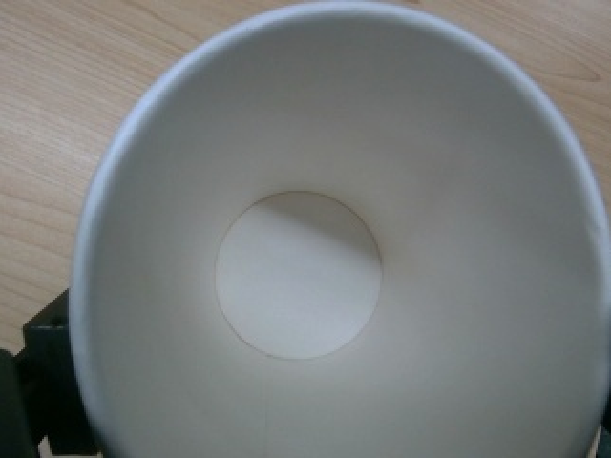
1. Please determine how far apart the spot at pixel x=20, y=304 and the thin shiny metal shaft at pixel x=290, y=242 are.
Not visible.
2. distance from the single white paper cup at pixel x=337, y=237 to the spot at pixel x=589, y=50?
168 mm.
